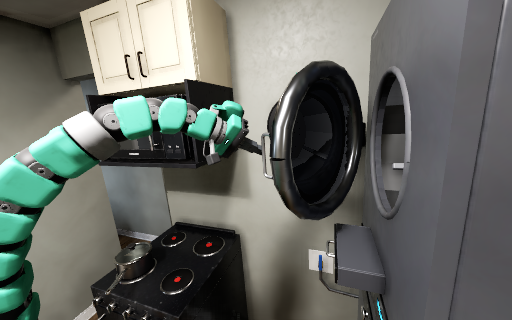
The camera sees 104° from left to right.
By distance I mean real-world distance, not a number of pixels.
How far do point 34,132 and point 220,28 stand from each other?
1.586 m

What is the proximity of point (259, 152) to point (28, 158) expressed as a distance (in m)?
0.453

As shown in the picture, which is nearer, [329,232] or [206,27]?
[206,27]

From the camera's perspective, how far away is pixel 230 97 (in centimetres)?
113.0

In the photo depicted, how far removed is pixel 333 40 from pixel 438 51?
2.463 feet

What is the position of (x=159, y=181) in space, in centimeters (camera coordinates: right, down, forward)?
(-125.3, 27.9, 261.9)

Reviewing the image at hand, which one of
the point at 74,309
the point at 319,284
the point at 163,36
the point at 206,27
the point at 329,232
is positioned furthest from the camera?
the point at 74,309

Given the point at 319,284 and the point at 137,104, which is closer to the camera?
the point at 137,104

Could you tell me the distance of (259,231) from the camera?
131.6cm

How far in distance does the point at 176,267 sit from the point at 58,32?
1929 mm

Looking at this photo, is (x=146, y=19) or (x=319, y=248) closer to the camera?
(x=146, y=19)

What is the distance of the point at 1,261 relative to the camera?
12.96 inches

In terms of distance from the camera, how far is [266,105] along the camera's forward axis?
43.65 inches

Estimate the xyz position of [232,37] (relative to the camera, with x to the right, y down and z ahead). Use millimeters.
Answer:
(-127, -660, 1087)

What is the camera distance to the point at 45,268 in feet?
5.074

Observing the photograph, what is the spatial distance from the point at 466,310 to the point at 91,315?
264.5cm

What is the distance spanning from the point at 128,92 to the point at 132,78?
11.7cm

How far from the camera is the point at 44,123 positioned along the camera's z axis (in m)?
1.532

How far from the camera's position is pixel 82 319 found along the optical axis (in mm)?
1771

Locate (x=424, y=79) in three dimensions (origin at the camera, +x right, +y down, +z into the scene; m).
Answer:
(0.285, -0.136, 0.341)

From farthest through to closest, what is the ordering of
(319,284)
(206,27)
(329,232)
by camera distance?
(319,284), (329,232), (206,27)

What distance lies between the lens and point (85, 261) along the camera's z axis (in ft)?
5.900

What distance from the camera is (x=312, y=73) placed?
1.779 ft
